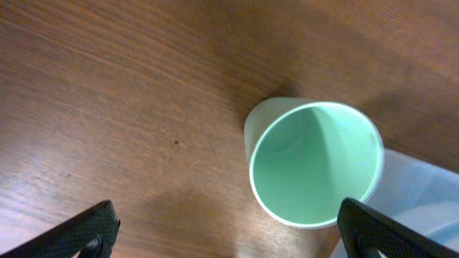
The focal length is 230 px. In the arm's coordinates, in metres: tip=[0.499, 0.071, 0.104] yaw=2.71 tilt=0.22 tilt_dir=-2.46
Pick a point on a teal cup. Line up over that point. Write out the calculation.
Teal cup: pixel (314, 147)
Spot straight below the gripper: (217, 133)
Gap right in the image ≈ 0.080 m
Gap up in the image ≈ -0.007 m
Image right, in the arm's axes = (cos(yaw), sin(yaw)) = (cos(2.71), sin(2.71)) = (-0.908, 0.418)
Image up, in the arm's axes = (-sin(yaw), cos(yaw)) = (-0.418, -0.908)
Move = gap right × image right + gap up × image up = 0.080 × (-0.908, 0.418) + (-0.007) × (-0.418, -0.908) = (-0.070, 0.040) m
Goal = tip + move = (0.499, 0.071) + (-0.070, 0.040) = (0.429, 0.111) m
Length of the move = √((-0.070)² + 0.040²) = 0.081 m
Lined up before moving (within 0.02 m)? 0.081 ≥ 0.02, so no
